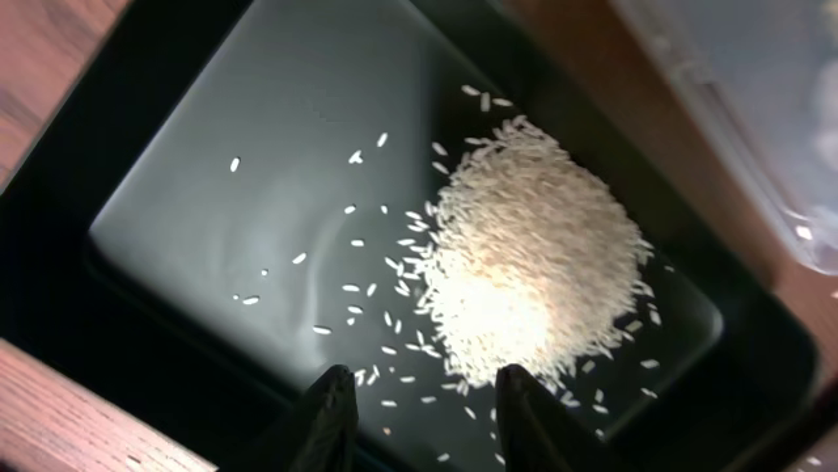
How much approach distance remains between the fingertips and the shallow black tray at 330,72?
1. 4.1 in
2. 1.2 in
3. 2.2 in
1
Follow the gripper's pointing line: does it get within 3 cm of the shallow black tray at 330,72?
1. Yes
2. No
2
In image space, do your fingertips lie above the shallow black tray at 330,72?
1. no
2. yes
1
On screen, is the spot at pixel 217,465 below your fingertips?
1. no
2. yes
2
